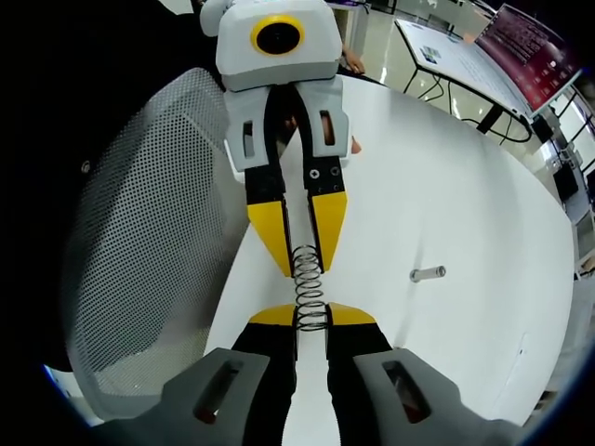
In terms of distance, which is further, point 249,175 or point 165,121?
point 165,121

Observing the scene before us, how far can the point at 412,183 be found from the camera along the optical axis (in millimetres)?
254

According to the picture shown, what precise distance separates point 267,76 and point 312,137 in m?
0.051

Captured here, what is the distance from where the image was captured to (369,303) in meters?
0.202

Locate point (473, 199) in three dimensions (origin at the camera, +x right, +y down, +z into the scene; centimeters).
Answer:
(28.8, -3.4, 24.4)

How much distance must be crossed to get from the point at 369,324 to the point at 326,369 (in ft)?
0.522

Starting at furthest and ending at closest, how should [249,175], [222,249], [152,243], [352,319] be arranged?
[222,249]
[152,243]
[249,175]
[352,319]

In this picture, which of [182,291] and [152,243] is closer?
[152,243]

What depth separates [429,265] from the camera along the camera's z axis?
0.214 meters

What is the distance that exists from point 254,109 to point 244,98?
1.2 cm

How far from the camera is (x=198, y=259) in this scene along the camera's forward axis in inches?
8.59

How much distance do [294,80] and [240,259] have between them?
0.196 metres

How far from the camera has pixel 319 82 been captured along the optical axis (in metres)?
0.112

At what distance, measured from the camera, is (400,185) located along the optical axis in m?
0.253

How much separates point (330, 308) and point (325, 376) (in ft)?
0.481

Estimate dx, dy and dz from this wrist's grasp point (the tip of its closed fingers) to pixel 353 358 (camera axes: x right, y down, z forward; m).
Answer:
(0.013, -0.014, -0.071)

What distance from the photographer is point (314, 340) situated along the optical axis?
190 mm

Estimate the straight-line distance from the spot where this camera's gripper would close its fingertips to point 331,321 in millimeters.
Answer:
41

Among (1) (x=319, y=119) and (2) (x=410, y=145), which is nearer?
(1) (x=319, y=119)

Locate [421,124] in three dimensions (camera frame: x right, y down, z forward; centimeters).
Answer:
(22.4, -18.3, 29.9)

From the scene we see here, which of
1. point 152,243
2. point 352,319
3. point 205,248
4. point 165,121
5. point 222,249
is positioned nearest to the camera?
point 352,319

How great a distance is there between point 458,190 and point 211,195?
36.8cm

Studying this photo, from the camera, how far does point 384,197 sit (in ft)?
0.810

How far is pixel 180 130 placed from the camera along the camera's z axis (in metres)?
0.153

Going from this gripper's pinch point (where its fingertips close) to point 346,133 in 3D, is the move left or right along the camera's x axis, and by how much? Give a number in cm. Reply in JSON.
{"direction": "right", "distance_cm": 2.2}

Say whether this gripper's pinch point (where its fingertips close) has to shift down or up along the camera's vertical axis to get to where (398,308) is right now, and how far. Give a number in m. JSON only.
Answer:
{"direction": "down", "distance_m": 0.045}

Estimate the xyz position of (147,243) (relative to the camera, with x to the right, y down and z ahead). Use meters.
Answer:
(-0.158, 0.025, 0.150)
